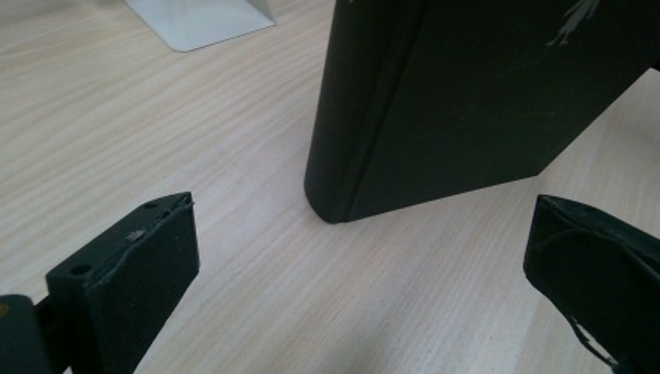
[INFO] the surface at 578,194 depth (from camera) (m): 0.214
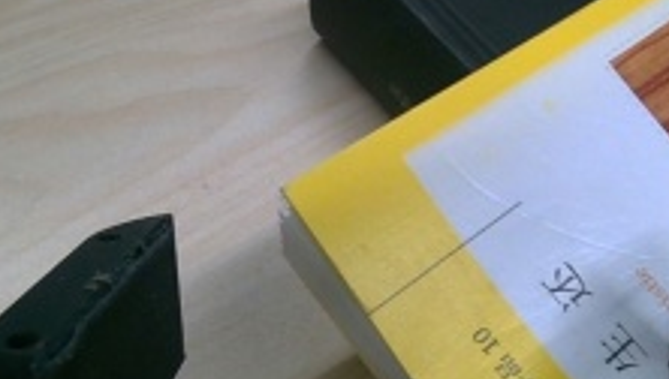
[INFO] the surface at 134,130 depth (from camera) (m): 0.170
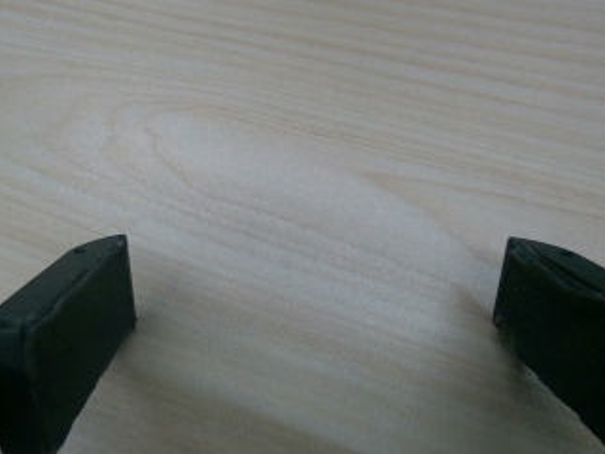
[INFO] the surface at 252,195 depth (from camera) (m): 0.116
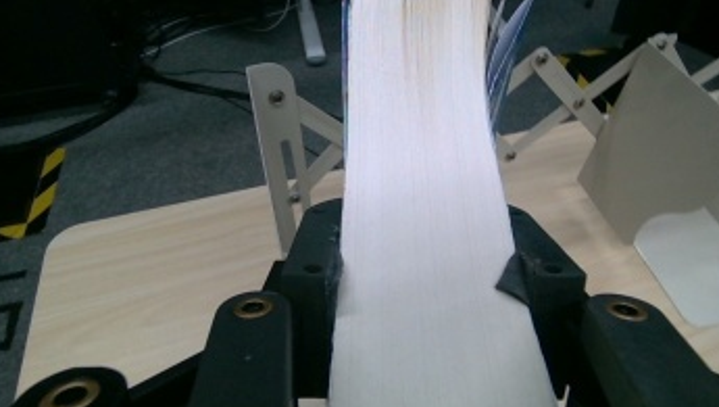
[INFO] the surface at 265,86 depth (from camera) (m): 0.243
